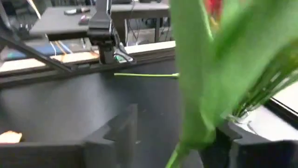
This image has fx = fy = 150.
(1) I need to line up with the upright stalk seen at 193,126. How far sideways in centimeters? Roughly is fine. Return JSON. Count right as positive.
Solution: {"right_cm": 1}
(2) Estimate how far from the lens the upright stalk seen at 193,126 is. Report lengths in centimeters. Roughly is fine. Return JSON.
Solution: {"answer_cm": 7}
